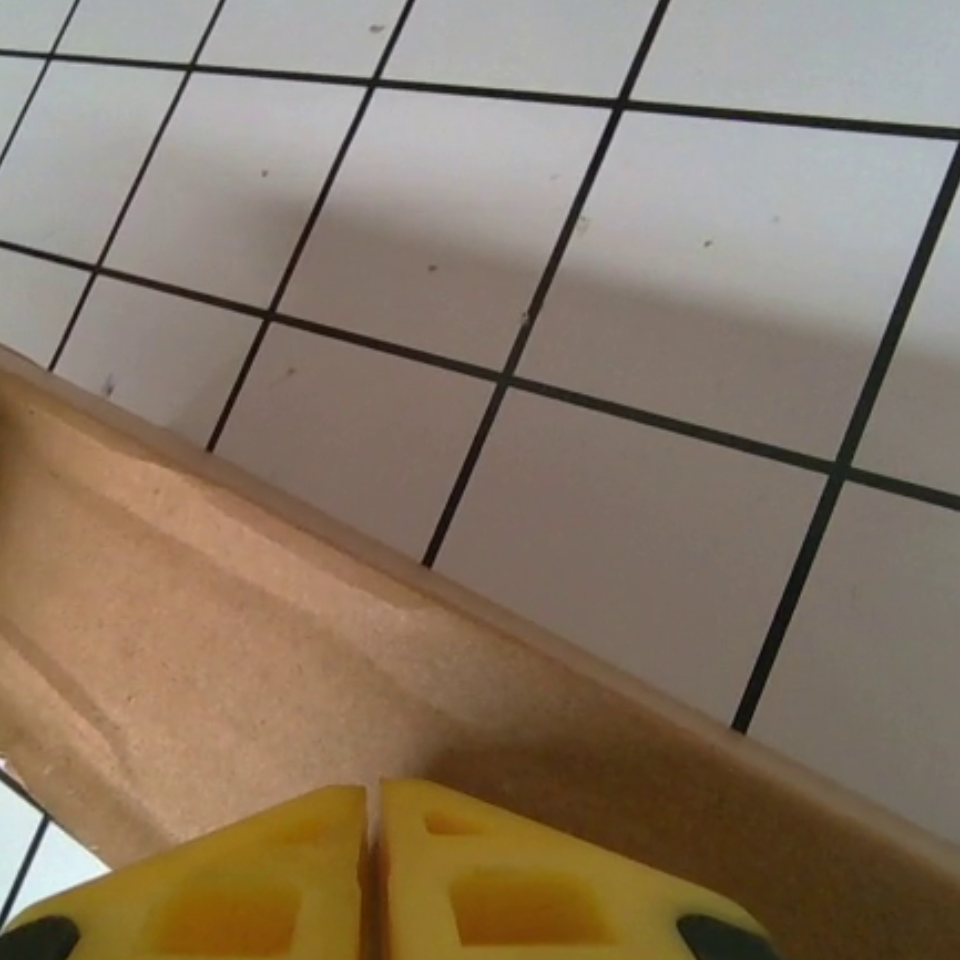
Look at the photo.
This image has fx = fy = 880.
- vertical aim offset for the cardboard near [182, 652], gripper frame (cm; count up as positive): 0.4
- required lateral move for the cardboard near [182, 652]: left
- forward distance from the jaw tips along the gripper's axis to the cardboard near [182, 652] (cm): 2.6
